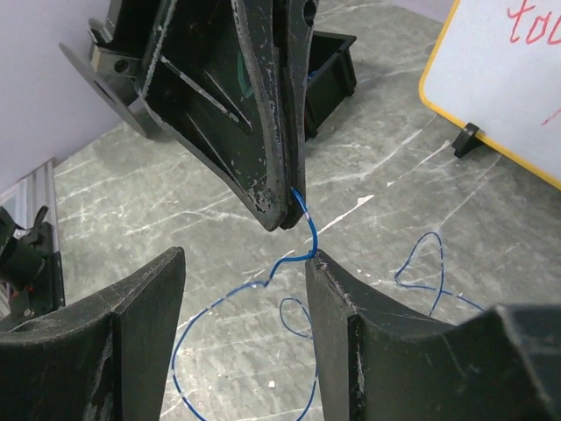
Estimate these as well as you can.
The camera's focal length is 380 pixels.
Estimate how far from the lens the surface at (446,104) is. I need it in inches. 17.9in.
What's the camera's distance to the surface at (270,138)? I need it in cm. Close to 13.3cm.
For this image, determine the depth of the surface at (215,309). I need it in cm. Close to 44.3cm.
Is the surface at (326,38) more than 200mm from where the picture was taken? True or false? true
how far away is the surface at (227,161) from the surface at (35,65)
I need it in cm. I'd say 70.7cm.
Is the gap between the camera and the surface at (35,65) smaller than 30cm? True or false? false
